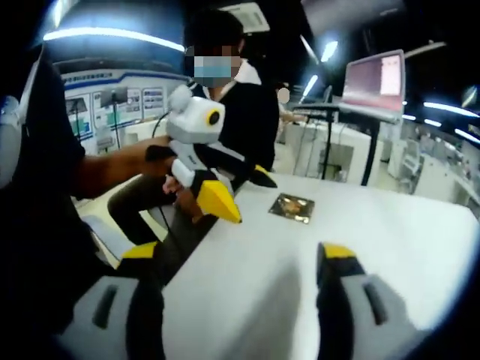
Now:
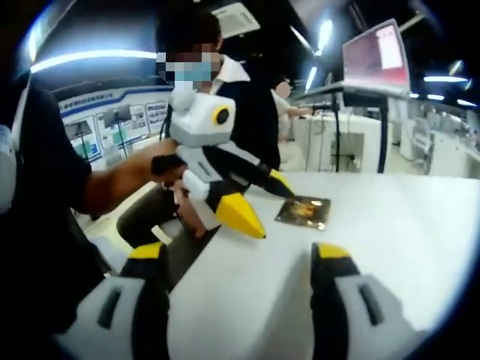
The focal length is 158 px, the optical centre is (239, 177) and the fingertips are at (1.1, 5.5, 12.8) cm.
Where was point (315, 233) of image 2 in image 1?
[301, 226]
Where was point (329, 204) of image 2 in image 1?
[313, 205]
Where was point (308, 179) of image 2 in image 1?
[295, 182]
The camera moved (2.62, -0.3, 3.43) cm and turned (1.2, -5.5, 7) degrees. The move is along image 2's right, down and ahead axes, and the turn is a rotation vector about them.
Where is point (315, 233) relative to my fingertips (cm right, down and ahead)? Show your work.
Match in image 1: (301, 226)
Lens distortion: too large to triangulate
Estimated depth ≈ 14.9 cm
Right of the camera ≈ 8.2 cm
Down from the camera ≈ 6.1 cm
From the fingertips = (right, down, depth) - fingertips = (8.2, 6.1, 14.9) - (1.1, 5.5, 12.8) = (7.1, 0.6, 2.1) cm
If I closed now, would that point be between the fingertips? no
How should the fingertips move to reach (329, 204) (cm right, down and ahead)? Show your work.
Match in image 1: (313, 205)
Lens distortion: too large to triangulate
Estimated depth ≈ 18.7 cm
Right of the camera ≈ 12.2 cm
Down from the camera ≈ 3.8 cm
From the fingertips = (right, down, depth) - fingertips = (12.2, 3.8, 18.7) - (1.1, 5.5, 12.8) = (11.1, -1.7, 5.9) cm
If I closed now, would that point be between the fingertips? no
